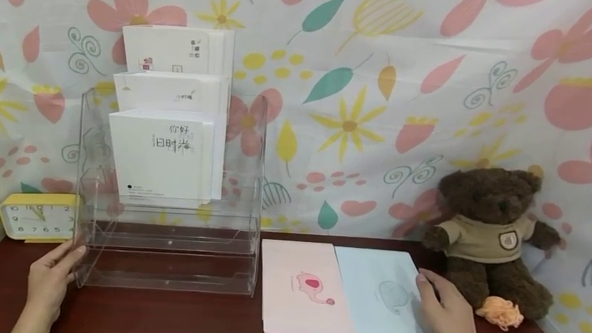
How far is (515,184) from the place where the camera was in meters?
0.671

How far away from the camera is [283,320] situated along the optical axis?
1.814 feet

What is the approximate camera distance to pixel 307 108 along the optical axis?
617mm

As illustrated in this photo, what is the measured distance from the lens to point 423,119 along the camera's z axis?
0.610m

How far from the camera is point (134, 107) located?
49.9 cm

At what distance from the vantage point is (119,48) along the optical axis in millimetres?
529

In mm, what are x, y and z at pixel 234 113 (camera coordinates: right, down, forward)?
(-110, -106, 621)

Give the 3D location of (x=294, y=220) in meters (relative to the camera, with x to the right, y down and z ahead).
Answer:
(-0.004, 0.130, 0.762)

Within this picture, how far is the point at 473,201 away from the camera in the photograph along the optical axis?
2.225 ft

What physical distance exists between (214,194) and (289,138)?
0.177 m

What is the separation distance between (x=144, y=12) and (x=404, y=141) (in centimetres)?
47.4

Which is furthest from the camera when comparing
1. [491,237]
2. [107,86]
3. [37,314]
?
[491,237]

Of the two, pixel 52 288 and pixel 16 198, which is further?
pixel 16 198

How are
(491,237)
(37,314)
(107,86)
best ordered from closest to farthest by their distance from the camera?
(37,314)
(107,86)
(491,237)

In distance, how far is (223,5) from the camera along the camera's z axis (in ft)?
1.679

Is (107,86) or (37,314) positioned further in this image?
(107,86)

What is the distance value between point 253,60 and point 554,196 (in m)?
0.585

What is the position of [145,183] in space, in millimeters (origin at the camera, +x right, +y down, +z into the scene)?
(-249, 30, 545)

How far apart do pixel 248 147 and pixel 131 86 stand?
0.830 ft

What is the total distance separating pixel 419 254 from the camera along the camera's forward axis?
75.0cm

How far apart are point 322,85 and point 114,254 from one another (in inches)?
20.28

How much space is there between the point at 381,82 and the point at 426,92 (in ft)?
0.214
